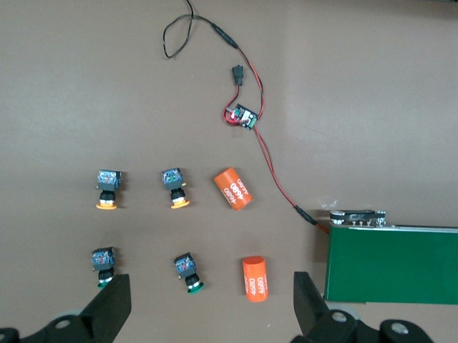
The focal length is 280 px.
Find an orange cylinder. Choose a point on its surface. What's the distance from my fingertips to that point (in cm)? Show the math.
Where the fingertips would meet: pixel (213, 279), depth ≈ 16.4 cm
Orange cylinder: pixel (230, 182), depth ≈ 54.1 cm
Ahead = object depth - fingertip depth = 54.1 - 16.4 = 37.7 cm
Right of the fingertips ≈ 0.8 cm
Down from the fingertips ≈ -4.7 cm
Distance = √(ahead² + right² + down²) = √(37.7² + 0.8² + (-4.7)²) = 38.0 cm
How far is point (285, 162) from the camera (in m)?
0.581
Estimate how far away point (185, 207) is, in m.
0.587
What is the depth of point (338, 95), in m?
0.568
